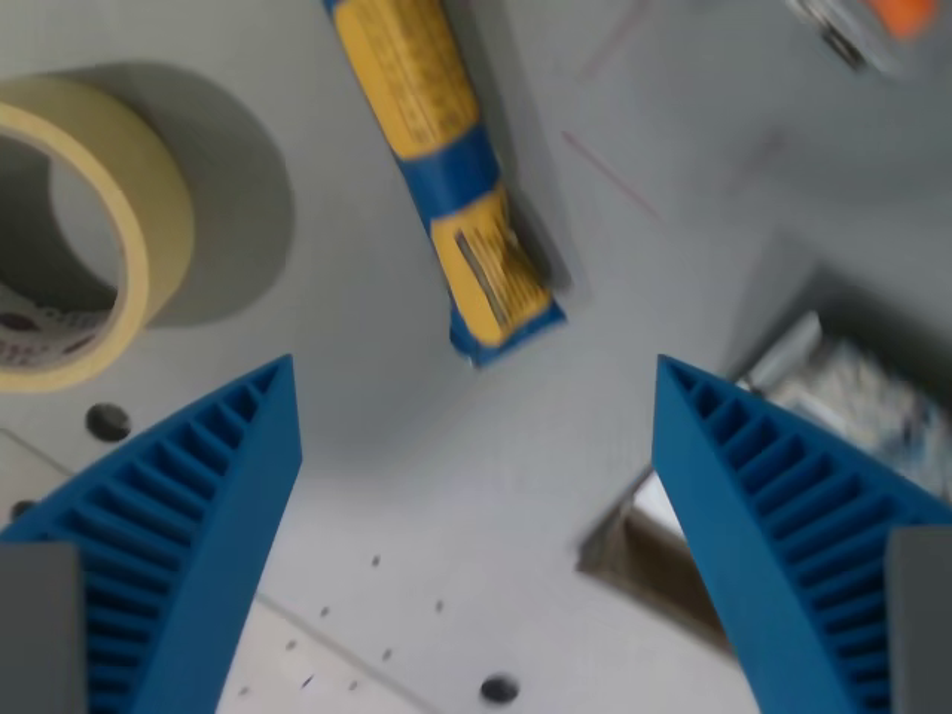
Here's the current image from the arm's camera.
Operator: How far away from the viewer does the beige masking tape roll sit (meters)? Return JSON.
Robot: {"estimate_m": 0.288}
